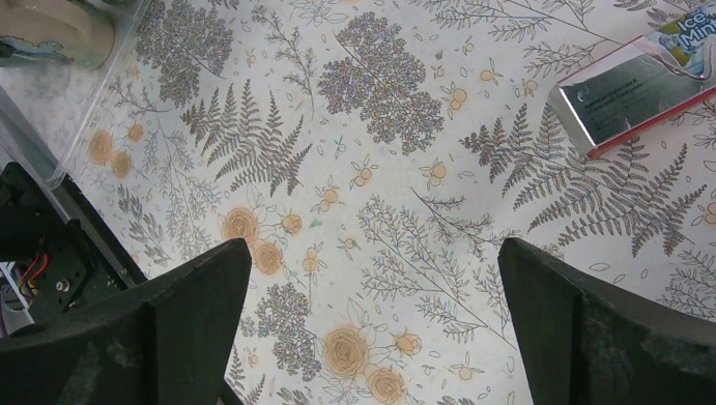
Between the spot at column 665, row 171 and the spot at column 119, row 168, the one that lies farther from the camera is the spot at column 119, row 168.
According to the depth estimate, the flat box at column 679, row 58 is 24.3 cm from the camera.
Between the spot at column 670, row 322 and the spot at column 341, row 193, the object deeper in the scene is the spot at column 341, row 193.
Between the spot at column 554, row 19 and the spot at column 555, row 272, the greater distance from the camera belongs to the spot at column 554, row 19.
